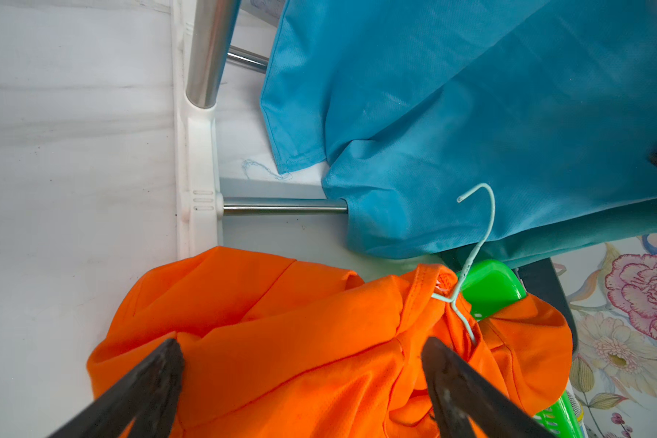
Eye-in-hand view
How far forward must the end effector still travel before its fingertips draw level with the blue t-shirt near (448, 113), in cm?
21.2
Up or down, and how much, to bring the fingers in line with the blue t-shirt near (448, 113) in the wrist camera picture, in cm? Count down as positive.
-5.9
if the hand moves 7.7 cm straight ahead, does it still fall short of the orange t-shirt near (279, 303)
no
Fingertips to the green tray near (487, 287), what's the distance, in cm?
31.4
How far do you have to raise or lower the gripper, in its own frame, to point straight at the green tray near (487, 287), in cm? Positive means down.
12.8
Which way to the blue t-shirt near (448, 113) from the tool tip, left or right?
right
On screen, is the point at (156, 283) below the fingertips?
no
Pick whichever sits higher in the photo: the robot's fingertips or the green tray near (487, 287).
the green tray near (487, 287)
